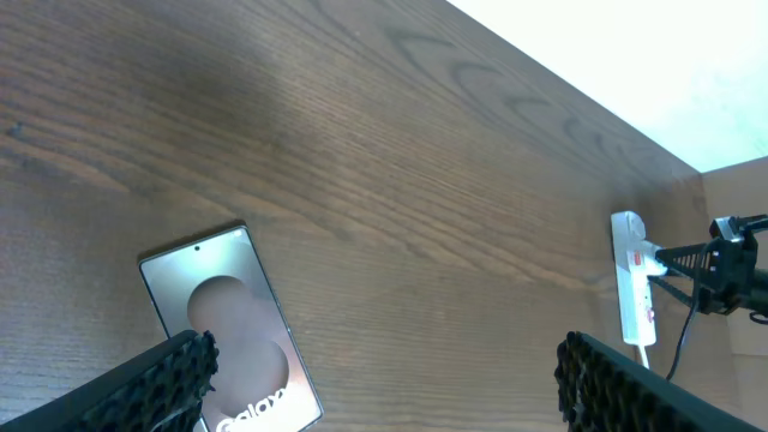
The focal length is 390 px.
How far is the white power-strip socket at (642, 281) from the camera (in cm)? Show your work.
Physical size ≈ 20.2 cm
Edge pixels: (635, 214), (649, 345)
Apparent size = √((649 − 635)² + (345 − 214)²) = 132 px
Distance from the camera = focal length × physical size ÷ apparent size = 390 × 20.2 ÷ 132 = 59.7 cm
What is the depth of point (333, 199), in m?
0.359
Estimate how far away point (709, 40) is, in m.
0.552
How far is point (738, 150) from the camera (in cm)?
82.7
